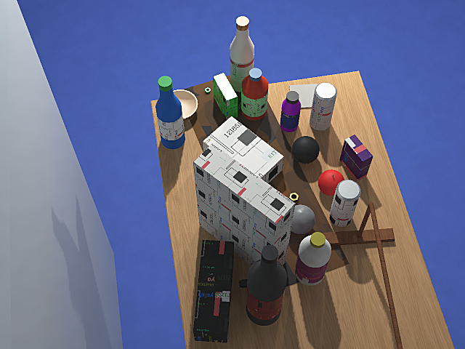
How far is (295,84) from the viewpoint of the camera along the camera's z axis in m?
1.763

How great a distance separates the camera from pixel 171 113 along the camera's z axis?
1.540 m

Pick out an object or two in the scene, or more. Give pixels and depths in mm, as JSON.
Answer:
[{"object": "box", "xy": [246, 149], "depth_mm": 1587}, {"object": "bottle", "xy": [266, 288], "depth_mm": 1266}]

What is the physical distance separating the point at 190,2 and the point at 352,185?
1.934m

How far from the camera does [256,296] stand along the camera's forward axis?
1.300 meters

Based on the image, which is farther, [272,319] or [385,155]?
[385,155]

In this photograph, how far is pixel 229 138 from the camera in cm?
160.2

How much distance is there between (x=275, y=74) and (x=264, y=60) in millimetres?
89

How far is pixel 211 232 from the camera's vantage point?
153.5 centimetres

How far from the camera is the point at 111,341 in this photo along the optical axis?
205.8 cm

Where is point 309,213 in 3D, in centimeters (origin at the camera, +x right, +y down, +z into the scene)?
(17.1, 8.7, 150.3)

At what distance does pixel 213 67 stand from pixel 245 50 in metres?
1.348

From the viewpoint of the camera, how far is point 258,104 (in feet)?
5.404

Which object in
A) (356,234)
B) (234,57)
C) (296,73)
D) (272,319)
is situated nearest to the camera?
(272,319)

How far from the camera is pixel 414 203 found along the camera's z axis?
8.577 ft

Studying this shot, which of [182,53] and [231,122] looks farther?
[182,53]

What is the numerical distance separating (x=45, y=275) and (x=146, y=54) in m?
1.877

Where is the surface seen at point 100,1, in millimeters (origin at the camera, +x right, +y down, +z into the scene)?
(-616, -810, 3154)
